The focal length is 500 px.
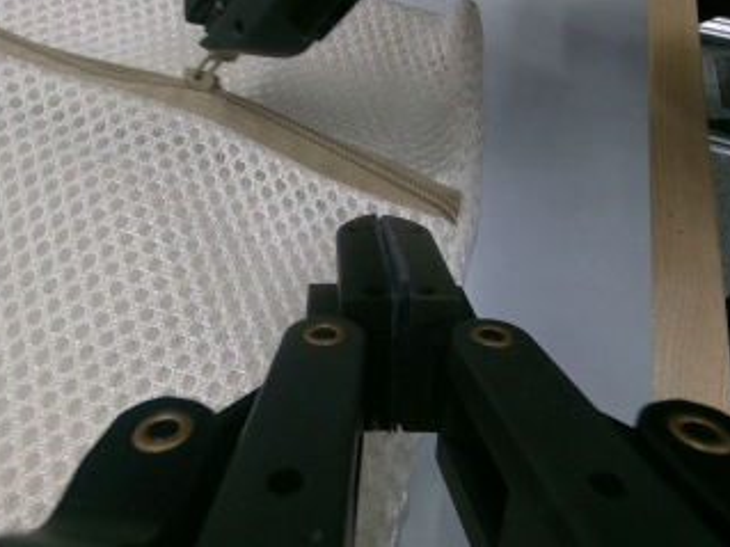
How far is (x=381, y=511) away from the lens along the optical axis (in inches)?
3.23

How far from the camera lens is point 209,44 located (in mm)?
109

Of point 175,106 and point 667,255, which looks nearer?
point 175,106

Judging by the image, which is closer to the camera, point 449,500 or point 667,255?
point 449,500

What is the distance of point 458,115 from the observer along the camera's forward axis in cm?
13.4

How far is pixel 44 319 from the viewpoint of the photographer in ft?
0.288

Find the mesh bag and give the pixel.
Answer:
[90,250]

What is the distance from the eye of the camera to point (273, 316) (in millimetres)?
94

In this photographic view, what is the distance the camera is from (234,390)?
8.8 centimetres

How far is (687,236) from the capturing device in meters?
0.158

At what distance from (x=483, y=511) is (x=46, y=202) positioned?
4.12 inches

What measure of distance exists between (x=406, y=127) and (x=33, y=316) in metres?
0.096

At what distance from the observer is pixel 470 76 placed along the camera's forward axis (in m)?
0.139

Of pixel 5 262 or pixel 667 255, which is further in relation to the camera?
pixel 667 255

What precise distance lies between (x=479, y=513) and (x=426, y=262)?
36 millimetres

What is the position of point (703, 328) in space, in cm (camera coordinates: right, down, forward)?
(9.5, 1.5, 14.2)

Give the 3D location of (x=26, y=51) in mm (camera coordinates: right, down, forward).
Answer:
(-85, -56, 120)
